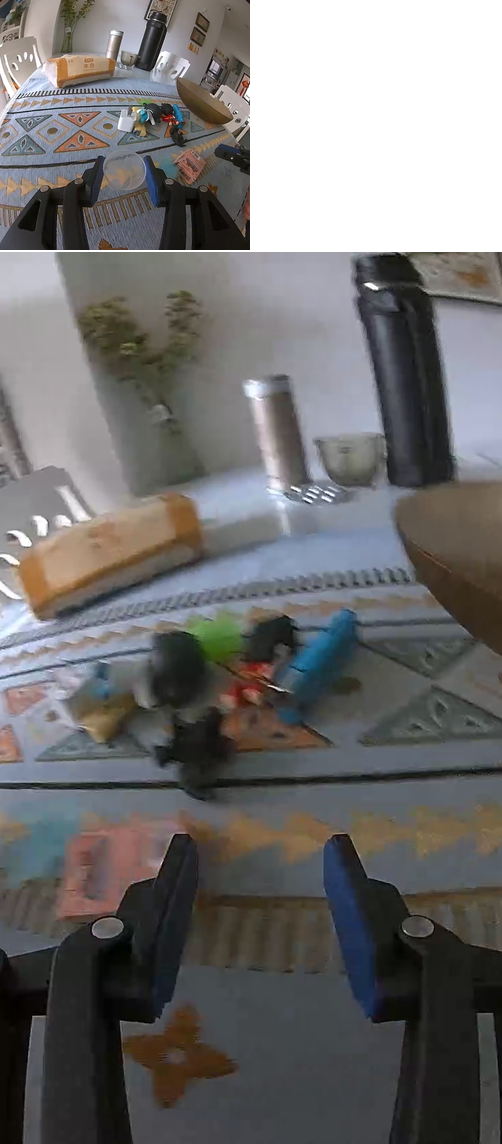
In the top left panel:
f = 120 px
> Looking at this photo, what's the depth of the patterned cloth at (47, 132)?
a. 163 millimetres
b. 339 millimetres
a
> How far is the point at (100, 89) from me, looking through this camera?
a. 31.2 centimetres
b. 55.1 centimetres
a
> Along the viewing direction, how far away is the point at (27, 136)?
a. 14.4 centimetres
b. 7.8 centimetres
a
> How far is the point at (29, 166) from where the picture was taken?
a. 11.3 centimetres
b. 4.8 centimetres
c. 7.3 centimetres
a
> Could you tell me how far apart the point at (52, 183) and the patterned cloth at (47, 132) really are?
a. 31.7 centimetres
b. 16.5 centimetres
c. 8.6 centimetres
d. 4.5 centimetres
c
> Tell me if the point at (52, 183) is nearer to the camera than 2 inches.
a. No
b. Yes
a
